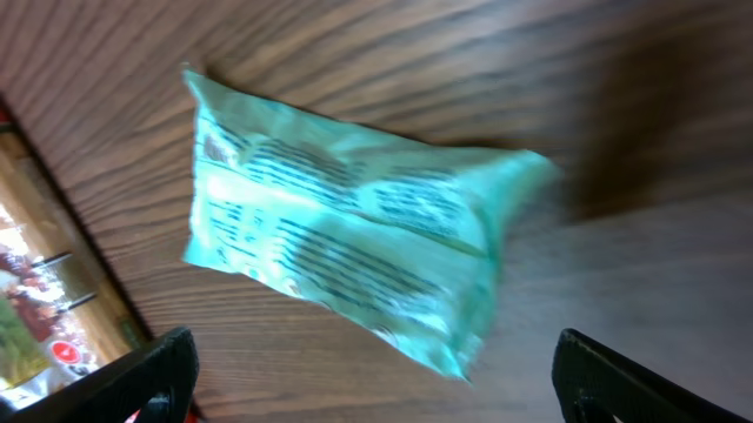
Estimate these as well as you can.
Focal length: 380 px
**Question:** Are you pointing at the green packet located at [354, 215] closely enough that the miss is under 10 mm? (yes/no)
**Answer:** no

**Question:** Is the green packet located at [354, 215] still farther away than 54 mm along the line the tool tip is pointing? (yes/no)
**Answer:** no

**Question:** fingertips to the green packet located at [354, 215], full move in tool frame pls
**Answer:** 6 mm left / 20 mm up / 36 mm forward

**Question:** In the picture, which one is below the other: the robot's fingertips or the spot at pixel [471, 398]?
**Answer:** the spot at pixel [471, 398]

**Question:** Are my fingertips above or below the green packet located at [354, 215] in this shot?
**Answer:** below

